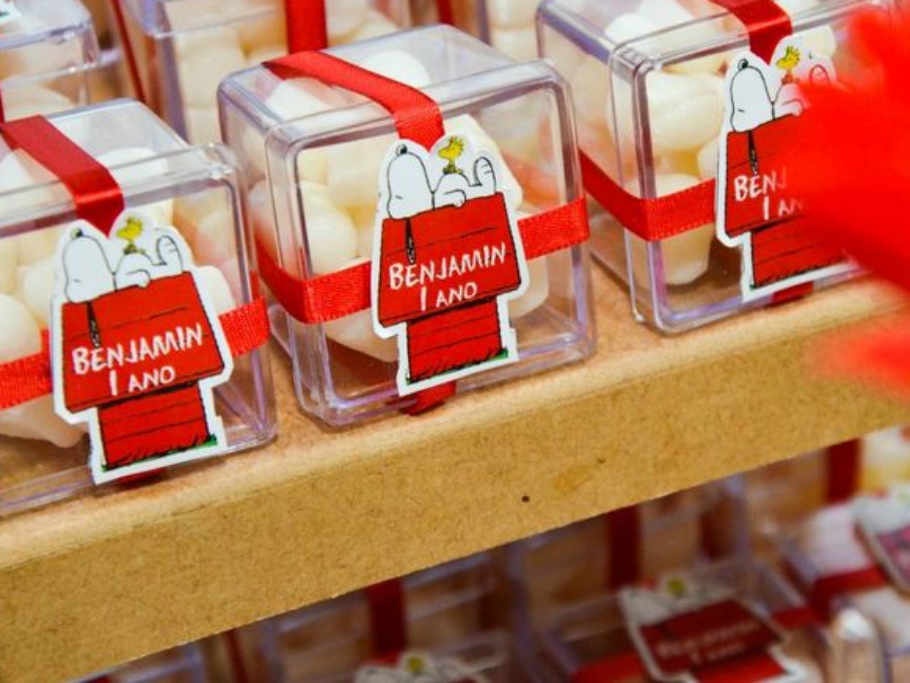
What depth does the camera see the red grosgrain ribbon at 358,277 at? Answer in a sentence.

The picture puts the red grosgrain ribbon at 358,277 at a depth of 39.9 centimeters.

the depth at the paper tag at 137,349? Answer in a sentence.

In camera coordinates, the paper tag at 137,349 has a depth of 38.6 centimeters.

What's the camera-distance offset of point 796,526 beyond the clear acrylic box at 344,195? Answer in a sentence.

How much farther point 796,526 is than the clear acrylic box at 344,195 from the camera: 16.6 centimeters.

What distance is point 473,80 from the camera at? Tell me briefly.

Along the camera's viewing axis, point 473,80 is 41.1 centimeters out.

Please compute the straight-line distance between point 796,526 and the paper tag at 137,349. Answer in a sentence.

Taking depth into account, point 796,526 and the paper tag at 137,349 are 22.2 centimeters apart.

